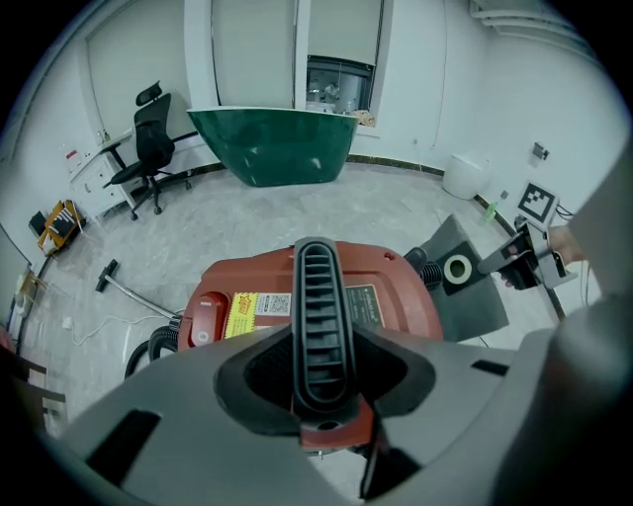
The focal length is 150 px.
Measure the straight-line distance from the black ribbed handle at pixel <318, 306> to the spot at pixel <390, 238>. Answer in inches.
~32.1 inches

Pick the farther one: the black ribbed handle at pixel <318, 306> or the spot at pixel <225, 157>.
the spot at pixel <225, 157>

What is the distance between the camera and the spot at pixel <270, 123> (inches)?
~26.7 inches

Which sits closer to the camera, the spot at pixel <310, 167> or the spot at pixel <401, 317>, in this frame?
the spot at pixel <401, 317>

